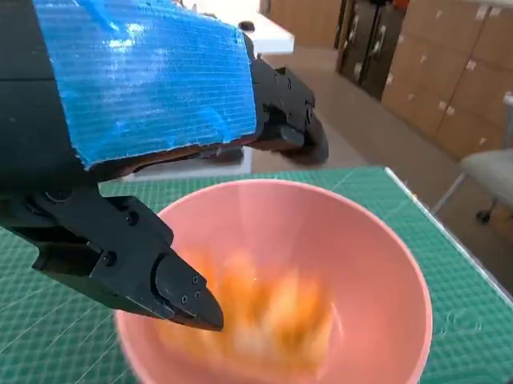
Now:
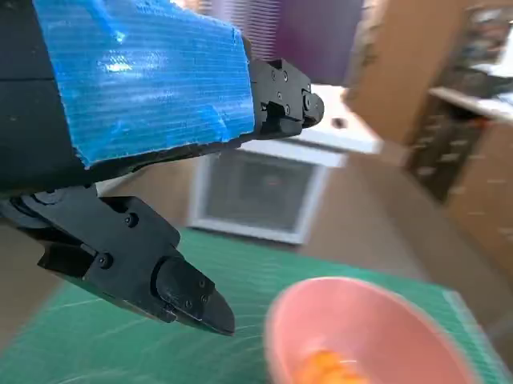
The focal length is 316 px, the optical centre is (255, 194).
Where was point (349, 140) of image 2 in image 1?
[261, 42]
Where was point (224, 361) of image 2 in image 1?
[113, 332]
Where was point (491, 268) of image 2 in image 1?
[431, 145]
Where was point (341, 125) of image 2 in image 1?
[247, 28]
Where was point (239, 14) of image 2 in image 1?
out of view
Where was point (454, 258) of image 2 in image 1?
[397, 146]
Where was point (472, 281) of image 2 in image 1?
[416, 162]
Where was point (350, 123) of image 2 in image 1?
[256, 25]
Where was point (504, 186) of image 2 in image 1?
[429, 61]
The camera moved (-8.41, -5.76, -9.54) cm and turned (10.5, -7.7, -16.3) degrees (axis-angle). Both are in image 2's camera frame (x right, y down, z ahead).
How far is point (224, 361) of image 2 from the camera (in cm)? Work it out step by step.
In image 1: (113, 332)
Lens distortion: small
Without the rotation = (113, 332) rotated by (-10.5, 7.7, 16.3) degrees = (110, 353)
Shift in x = 110 - 224 = -114 px
Pixels from centre = 110 - 255 = -145 px
Depth = (focal length * move right - pixels from centre * move ahead) / shift = (316 * (-8.41) - (-145) * (-9.54)) / (-114) = (-2657.56 - 1383.3) / (-114) = -4040.86 / (-114) = 35.4 cm
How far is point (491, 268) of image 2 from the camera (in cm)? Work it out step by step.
In image 1: (431, 145)
Lens distortion: small
Without the rotation = (431, 145) rotated by (-10.5, 7.7, 16.3) degrees = (491, 263)
Shift in y = 263 - 268 = -5 px, too small to triangulate
Depth ~ 202.5 cm
